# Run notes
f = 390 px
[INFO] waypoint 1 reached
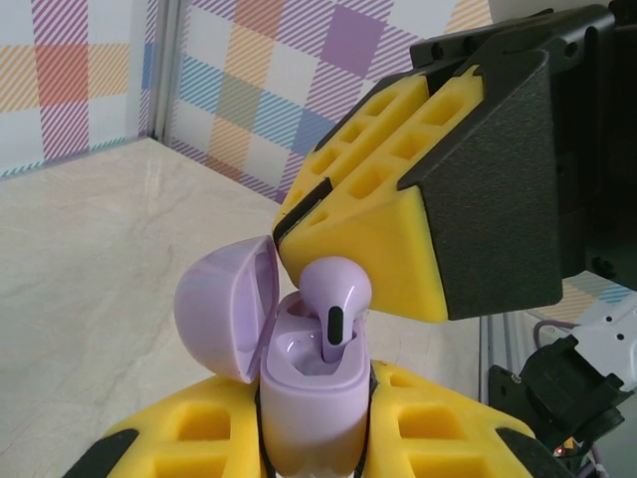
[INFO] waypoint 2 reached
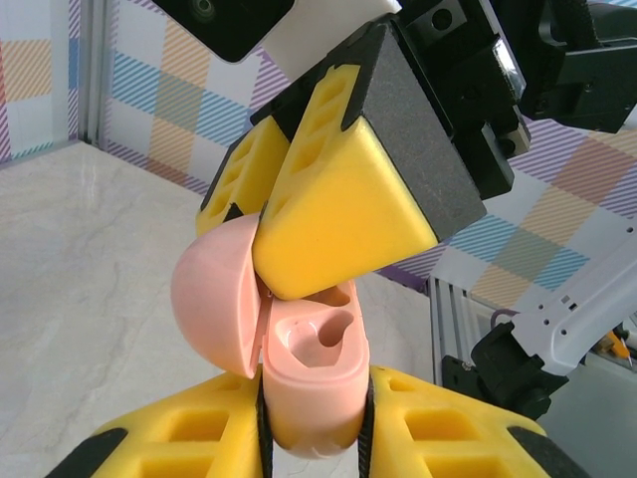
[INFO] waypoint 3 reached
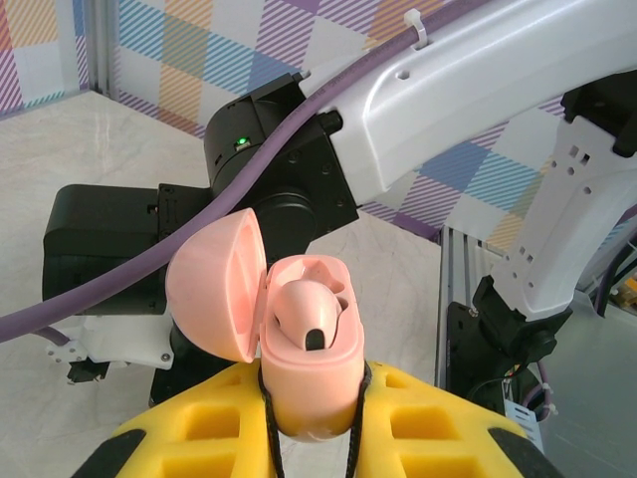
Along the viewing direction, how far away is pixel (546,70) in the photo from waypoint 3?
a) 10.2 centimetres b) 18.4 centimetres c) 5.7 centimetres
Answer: b)
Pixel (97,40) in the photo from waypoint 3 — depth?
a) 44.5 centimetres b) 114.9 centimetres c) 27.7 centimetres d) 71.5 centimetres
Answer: d)
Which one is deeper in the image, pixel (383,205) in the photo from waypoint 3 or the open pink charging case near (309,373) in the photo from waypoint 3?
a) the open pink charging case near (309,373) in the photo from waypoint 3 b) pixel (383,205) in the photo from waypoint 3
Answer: b)
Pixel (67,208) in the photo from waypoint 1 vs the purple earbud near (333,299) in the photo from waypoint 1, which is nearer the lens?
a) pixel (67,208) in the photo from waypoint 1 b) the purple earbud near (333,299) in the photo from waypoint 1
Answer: b)
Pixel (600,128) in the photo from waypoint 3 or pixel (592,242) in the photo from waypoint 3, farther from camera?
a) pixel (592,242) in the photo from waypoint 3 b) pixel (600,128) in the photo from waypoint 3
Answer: a)
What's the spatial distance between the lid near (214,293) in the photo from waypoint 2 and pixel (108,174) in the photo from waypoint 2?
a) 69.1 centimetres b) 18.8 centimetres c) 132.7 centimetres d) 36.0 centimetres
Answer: a)
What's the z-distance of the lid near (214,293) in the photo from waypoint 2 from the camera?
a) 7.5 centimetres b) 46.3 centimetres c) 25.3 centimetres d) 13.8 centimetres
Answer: a)
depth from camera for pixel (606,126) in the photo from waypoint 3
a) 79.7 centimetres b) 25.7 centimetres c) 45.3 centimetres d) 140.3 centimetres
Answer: b)
